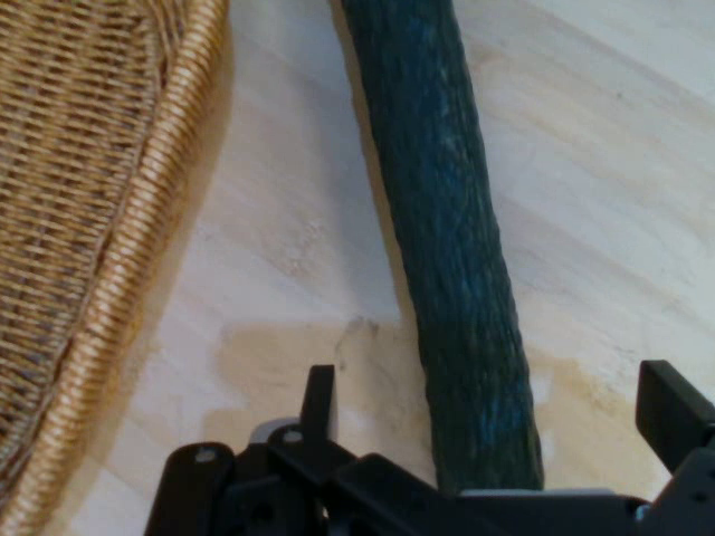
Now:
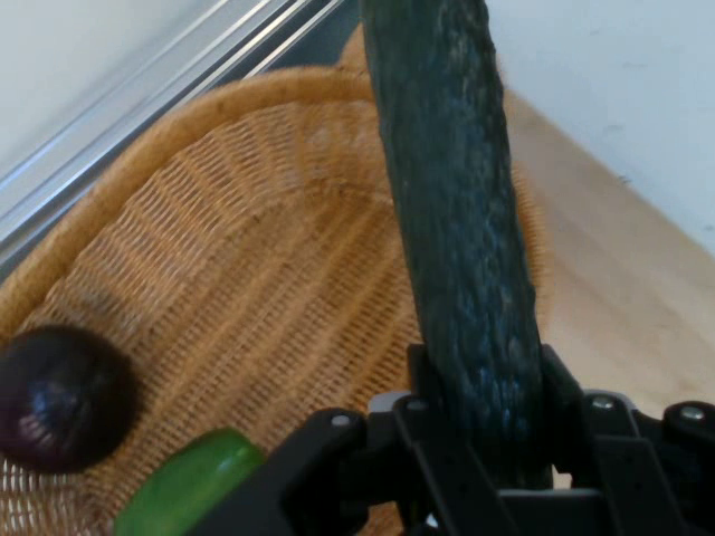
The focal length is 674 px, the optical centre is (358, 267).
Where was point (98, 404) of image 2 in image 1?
out of view
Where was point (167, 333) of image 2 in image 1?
out of view
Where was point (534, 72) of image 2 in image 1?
out of view
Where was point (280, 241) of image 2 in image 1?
out of view
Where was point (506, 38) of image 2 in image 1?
out of view
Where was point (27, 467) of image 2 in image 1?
out of view
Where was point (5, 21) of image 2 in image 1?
out of view
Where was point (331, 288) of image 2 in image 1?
out of view
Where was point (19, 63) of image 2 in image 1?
out of view
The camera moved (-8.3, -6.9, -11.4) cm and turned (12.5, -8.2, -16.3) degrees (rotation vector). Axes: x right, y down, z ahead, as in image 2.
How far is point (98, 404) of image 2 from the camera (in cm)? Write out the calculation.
In image 1: out of view, so can't triangulate
Depth by eye ≈ 35.8 cm
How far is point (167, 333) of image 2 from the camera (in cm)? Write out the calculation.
In image 1: out of view, so can't triangulate
Depth by eye ≈ 42.7 cm
